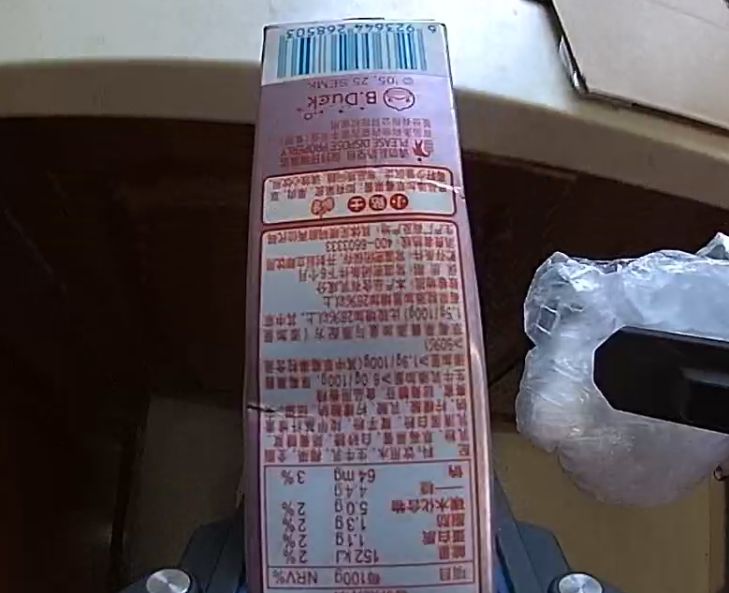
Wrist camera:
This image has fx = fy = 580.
The distance from the camera to the spot at <60, 100> exceeds that to the strawberry milk carton at pixel <362, 374> by 6.2 in.
The spot at <197, 116> appears at a camera distance of 9.9 in.
The real-world distance between the strawberry milk carton at pixel <362, 374> and the spot at <101, 167> is approximately 10.9 in.
The real-world distance between the spot at <197, 116> and the spot at <695, 388> is approximately 9.1 in.
The segment joining the spot at <37, 183> and the spot at <176, 186> has a length of 3.7 in.
